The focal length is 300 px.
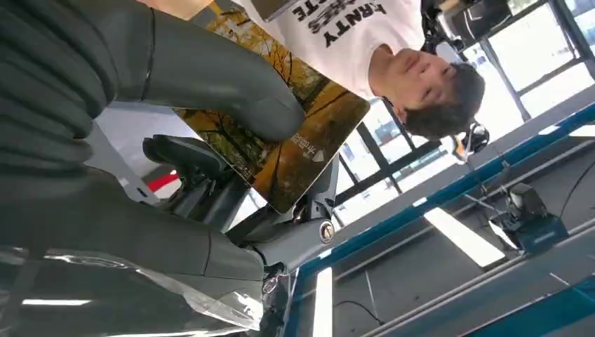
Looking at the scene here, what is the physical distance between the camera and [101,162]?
1.08 meters

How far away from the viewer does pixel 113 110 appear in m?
2.55

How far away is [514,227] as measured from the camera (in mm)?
1864

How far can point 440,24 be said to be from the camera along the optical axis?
6.261 feet

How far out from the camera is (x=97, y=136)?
1.15 m

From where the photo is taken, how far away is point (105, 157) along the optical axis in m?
1.11

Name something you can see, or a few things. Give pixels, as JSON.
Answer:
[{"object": "card", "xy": [281, 147]}]
